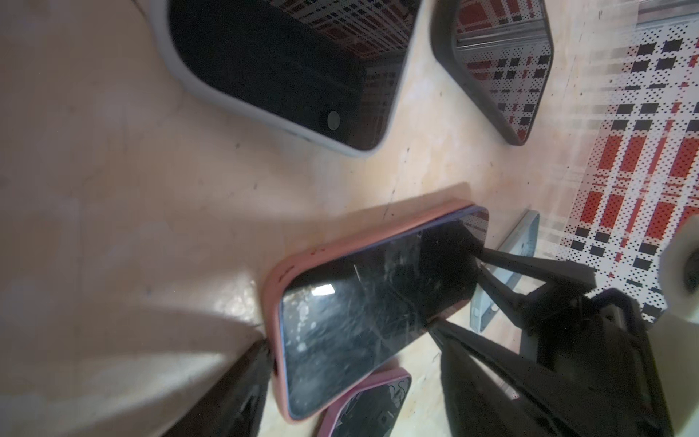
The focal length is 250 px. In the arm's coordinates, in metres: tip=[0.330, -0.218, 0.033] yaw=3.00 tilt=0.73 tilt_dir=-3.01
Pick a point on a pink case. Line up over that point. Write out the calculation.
Pink case: pixel (273, 302)
Going straight down, the gripper lands at: (331, 337)
Gap right in the image ≈ -0.021 m
Gap up in the image ≈ 0.023 m
Image right, in the arm's axes = (cos(yaw), sin(yaw)) = (cos(3.00), sin(3.00)) = (-0.990, 0.141)
Image up, in the arm's axes = (-sin(yaw), cos(yaw)) = (-0.141, -0.990)
Move = gap right · image right + gap up · image up = -0.021 · (-0.990, 0.141) + 0.023 · (-0.141, -0.990) = (0.018, -0.026) m
New position = tip + move = (0.330, -0.218) + (0.018, -0.026) = (0.348, -0.244) m
Distance to move = √(0.018² + (-0.026)²) = 0.032 m
Already lined up (within 0.02 m)? 0.032 ≥ 0.02, so no
